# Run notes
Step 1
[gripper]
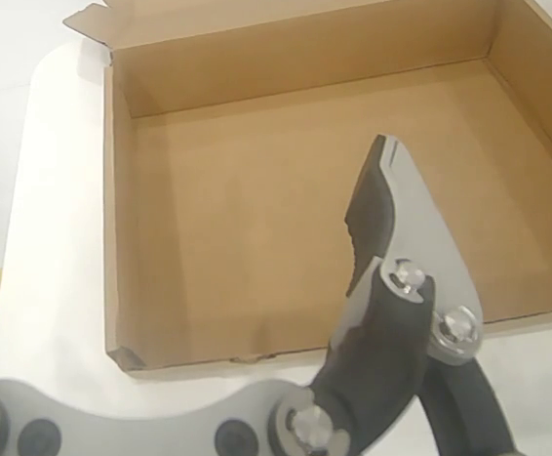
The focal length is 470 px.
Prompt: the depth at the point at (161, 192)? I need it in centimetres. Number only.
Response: 35.7

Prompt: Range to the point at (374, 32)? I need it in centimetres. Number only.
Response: 38.1

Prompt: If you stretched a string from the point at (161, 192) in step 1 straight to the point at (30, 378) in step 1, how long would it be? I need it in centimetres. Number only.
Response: 15.5

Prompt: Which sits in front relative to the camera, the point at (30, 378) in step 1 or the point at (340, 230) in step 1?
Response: point at (30, 378) in step 1

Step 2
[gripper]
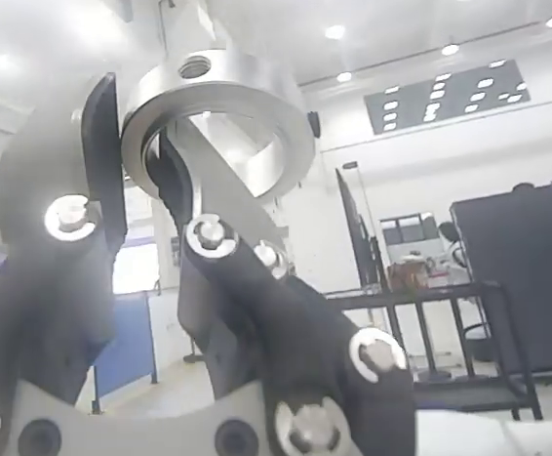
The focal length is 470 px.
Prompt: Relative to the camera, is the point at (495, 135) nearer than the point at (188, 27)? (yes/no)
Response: No.

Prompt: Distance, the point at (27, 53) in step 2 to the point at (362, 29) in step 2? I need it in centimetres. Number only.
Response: 504.7

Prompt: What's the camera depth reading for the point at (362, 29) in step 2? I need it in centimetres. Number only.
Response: 733.6

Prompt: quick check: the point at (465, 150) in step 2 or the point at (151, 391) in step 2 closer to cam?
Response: point at (151, 391) in step 2

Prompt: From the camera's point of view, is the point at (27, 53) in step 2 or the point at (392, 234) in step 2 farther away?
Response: point at (392, 234) in step 2

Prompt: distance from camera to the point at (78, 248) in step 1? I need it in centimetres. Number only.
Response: 33.3

